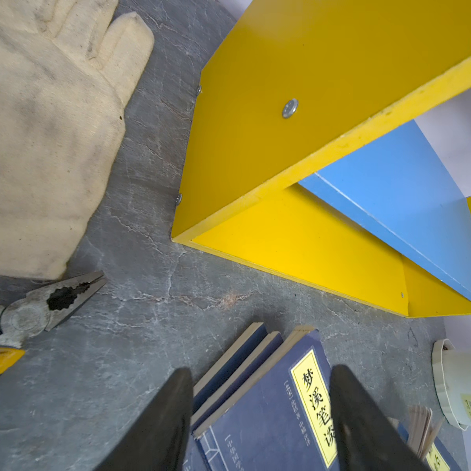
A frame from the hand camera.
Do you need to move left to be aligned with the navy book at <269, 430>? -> No
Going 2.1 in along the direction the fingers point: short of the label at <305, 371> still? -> Yes
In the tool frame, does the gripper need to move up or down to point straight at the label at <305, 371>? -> down
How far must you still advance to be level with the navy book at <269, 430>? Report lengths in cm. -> 6.0
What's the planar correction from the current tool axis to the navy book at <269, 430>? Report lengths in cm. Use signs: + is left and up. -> -1.1, -13.7
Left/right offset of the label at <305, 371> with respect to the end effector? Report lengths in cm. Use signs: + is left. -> -4.6
